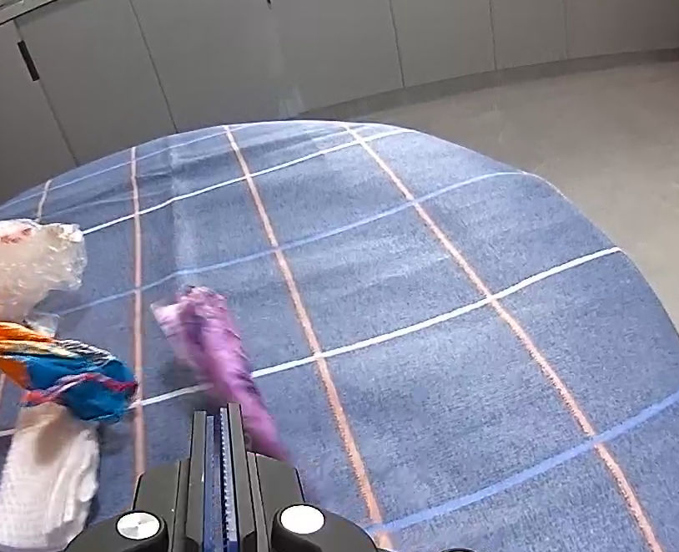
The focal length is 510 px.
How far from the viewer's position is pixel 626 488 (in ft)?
0.53

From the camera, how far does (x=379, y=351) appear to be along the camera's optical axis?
0.782 ft

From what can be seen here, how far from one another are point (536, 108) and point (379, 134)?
164.0 cm

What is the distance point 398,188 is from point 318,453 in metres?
0.19

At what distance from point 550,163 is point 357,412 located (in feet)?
4.86

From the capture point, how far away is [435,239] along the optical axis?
0.962ft

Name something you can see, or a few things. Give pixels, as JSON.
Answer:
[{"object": "purple foil wrapper", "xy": [214, 352]}]

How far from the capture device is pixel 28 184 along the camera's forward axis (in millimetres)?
1604

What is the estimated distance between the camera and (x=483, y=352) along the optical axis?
0.23 metres

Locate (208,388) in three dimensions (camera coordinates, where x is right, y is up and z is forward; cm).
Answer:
(-6.0, -5.3, 23.4)

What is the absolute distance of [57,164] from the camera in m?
1.61

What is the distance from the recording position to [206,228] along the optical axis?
0.34 meters

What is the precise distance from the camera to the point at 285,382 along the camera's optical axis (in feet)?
0.76

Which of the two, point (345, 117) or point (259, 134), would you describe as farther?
point (345, 117)

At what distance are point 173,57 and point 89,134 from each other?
40.3 cm

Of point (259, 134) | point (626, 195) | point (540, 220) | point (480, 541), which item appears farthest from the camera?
point (626, 195)

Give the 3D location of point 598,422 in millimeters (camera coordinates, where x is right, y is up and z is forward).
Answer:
(109, -56, 186)
